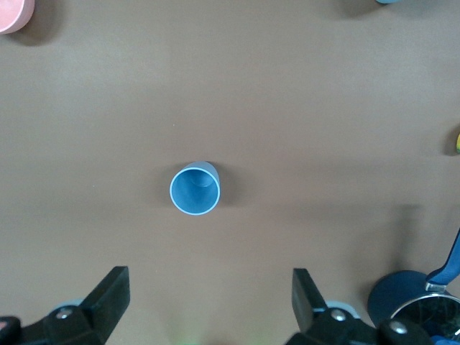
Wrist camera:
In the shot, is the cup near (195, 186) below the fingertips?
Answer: no
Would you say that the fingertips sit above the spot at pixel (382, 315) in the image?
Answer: yes
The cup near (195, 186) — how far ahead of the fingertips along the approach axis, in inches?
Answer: 14.6 inches
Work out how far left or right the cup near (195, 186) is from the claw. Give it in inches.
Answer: 2.1 inches left
